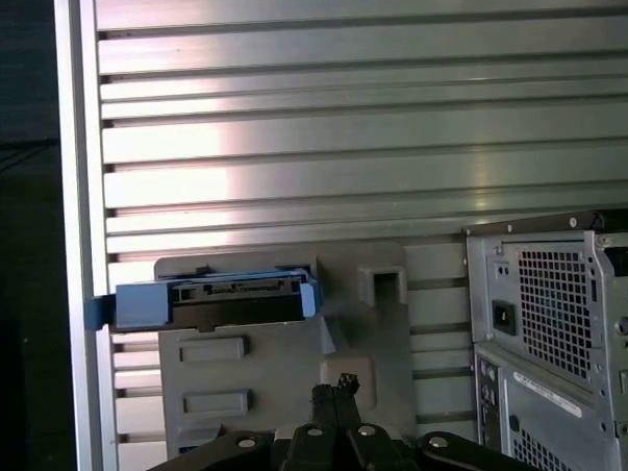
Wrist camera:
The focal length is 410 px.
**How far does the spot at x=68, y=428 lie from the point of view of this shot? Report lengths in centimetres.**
about 113.6 centimetres

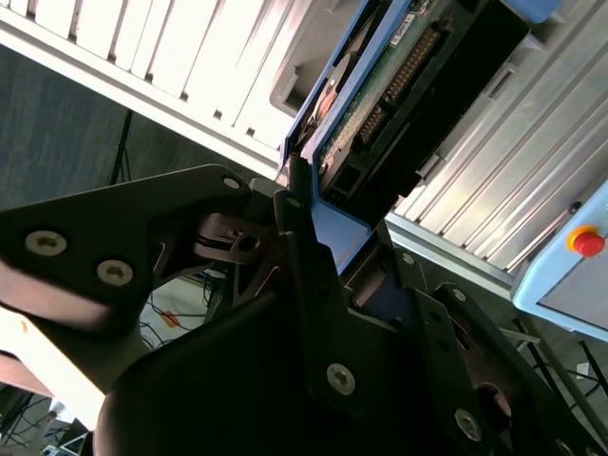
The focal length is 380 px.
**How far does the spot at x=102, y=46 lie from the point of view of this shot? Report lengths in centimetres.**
about 37.9 centimetres

